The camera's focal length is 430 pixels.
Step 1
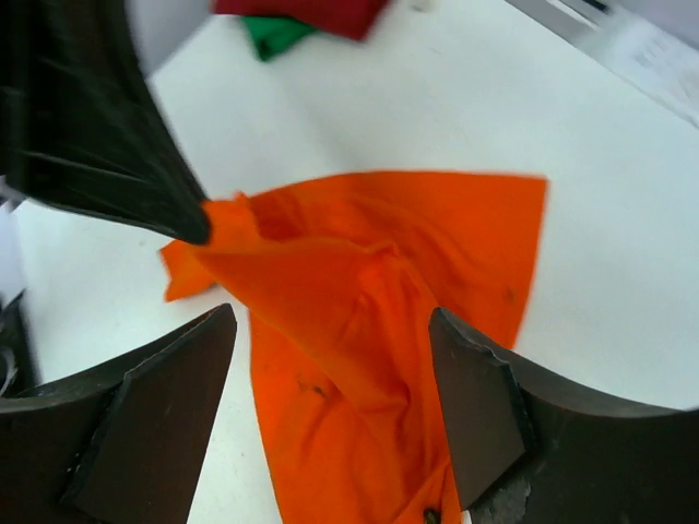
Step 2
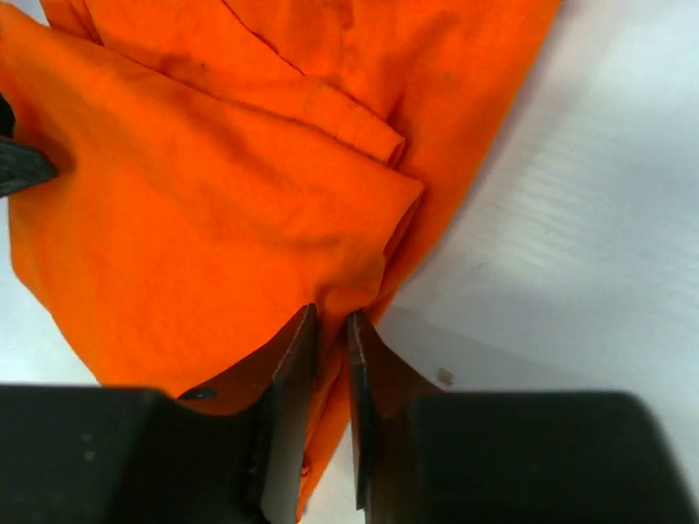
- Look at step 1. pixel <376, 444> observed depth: 35.2 centimeters
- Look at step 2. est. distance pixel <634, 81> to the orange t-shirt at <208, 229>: 14.0 centimeters
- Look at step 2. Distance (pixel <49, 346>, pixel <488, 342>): 29.9 centimeters
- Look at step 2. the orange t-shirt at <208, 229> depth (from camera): 16.2 centimeters
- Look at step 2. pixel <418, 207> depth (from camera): 13.2 centimeters
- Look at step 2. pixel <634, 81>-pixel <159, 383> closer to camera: Pixel <634, 81>
